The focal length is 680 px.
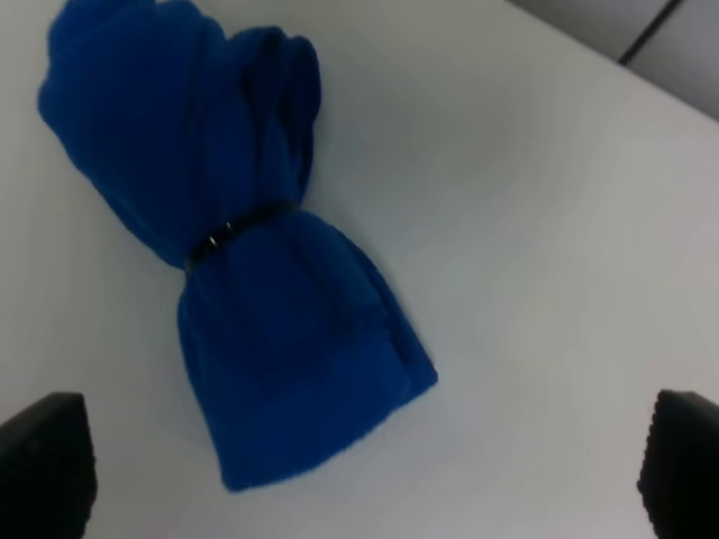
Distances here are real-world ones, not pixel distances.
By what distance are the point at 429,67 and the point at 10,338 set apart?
17.6 cm

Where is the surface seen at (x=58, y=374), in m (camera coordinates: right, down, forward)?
(-0.105, 0.036, 0.240)

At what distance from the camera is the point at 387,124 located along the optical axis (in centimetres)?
24.4

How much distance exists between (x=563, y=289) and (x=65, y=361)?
0.174 meters

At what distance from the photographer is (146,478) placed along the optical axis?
235mm

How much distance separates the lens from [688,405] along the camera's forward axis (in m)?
0.110

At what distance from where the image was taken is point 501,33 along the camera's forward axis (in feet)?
0.808

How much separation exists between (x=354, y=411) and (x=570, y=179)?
0.113 metres

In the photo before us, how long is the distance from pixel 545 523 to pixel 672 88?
158 mm

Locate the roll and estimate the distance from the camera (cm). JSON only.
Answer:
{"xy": [235, 280], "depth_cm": 20.0}

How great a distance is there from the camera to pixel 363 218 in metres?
0.242

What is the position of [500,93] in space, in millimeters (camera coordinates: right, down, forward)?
(49, -63, 244)

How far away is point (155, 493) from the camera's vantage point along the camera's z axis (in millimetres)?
235

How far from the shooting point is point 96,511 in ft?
0.777

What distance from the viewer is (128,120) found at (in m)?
0.205
